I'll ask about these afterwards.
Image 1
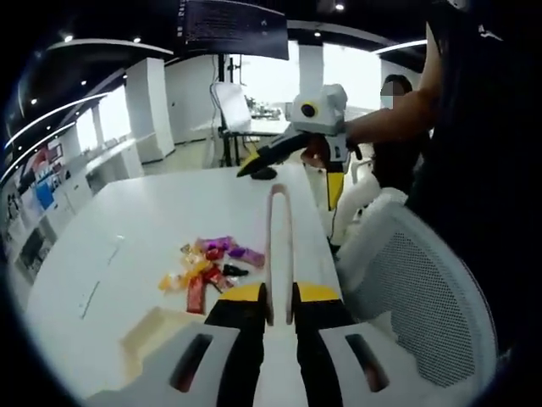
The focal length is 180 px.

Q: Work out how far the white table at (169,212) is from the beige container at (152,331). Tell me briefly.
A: Around 378 mm, point to point.
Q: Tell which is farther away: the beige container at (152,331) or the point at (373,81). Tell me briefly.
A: It would be the point at (373,81).
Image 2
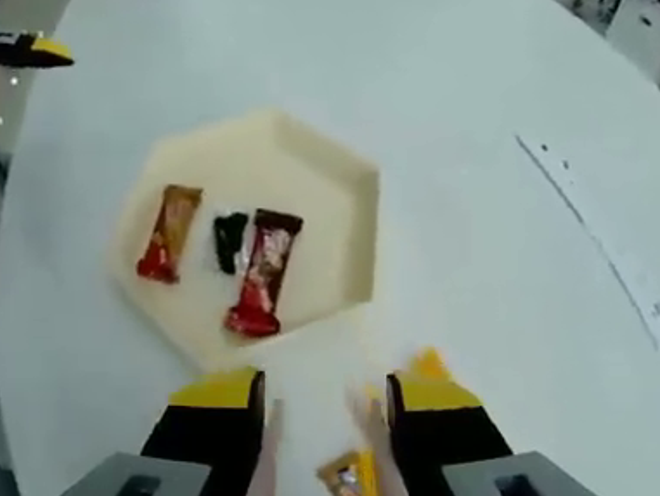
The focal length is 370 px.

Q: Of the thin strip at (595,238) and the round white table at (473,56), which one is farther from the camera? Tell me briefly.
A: The round white table is the farther one.
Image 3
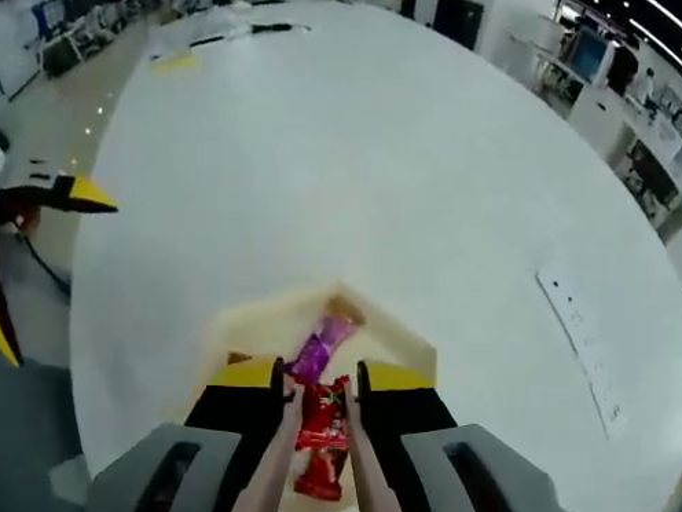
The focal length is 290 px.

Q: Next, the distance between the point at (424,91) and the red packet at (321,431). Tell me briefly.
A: That's roughly 648 mm.
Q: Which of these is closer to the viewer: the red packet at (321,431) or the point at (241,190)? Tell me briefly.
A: The red packet at (321,431) is the nearer one.
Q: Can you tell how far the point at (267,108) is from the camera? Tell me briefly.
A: 463 mm, roughly.
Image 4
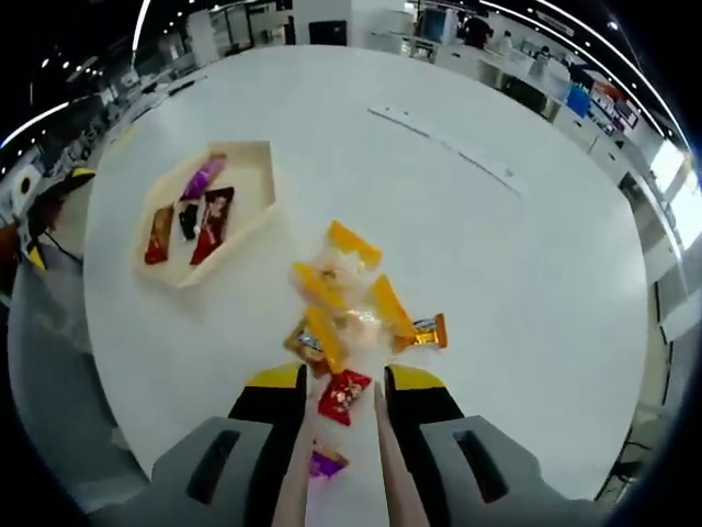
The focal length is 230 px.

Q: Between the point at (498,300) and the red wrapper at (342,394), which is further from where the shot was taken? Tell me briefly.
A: The point at (498,300) is the more distant one.
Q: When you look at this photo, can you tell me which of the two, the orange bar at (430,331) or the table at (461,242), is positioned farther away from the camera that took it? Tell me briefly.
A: It would be the table.
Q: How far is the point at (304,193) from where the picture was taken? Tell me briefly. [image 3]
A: It's roughly 361 mm from the lens.
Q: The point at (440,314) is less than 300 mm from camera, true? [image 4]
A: yep
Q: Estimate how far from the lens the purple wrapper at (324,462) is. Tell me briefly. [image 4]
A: That's 117 mm.
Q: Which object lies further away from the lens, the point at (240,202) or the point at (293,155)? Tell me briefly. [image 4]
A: The point at (293,155) is farther.
